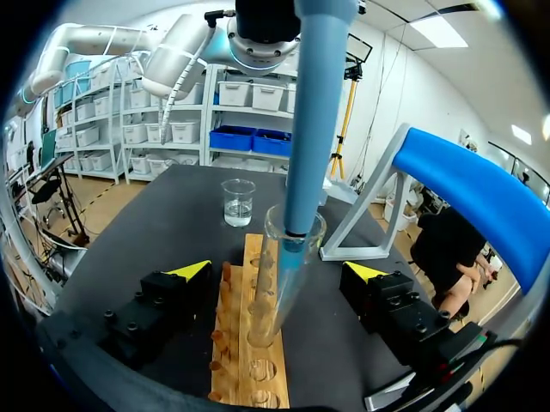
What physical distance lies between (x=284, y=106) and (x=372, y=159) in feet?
5.133

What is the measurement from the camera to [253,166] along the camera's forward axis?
203.2cm

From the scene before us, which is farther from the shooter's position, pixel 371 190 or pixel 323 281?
pixel 323 281

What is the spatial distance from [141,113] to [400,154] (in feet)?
9.187

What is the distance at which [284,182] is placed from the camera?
23.66 inches

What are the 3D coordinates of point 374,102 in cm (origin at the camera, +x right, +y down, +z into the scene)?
(130.1, -133.9, 195.6)

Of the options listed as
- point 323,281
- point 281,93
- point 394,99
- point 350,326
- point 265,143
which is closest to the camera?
point 350,326

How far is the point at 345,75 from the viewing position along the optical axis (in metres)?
1.562

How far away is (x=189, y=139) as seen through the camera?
165.2cm

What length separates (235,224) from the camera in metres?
0.364

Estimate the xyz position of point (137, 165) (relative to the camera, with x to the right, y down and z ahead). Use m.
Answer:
(-1.775, -0.445, 1.729)

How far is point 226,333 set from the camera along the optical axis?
16.5 cm

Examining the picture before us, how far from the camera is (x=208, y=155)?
1723 mm

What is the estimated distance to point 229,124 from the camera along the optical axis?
6.746ft

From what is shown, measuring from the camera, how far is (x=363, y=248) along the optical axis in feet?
1.118

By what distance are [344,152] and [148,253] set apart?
2.457 metres

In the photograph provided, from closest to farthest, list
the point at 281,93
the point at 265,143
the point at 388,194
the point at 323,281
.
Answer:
the point at 323,281
the point at 281,93
the point at 265,143
the point at 388,194

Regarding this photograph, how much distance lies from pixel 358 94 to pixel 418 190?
6.155 ft

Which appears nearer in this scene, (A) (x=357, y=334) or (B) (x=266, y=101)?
(A) (x=357, y=334)

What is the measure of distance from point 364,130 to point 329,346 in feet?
8.341

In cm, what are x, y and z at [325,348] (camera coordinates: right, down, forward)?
(6.1, 19.5, 17.2)

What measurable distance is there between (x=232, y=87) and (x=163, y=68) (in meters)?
1.451

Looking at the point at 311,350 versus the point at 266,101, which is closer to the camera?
the point at 311,350
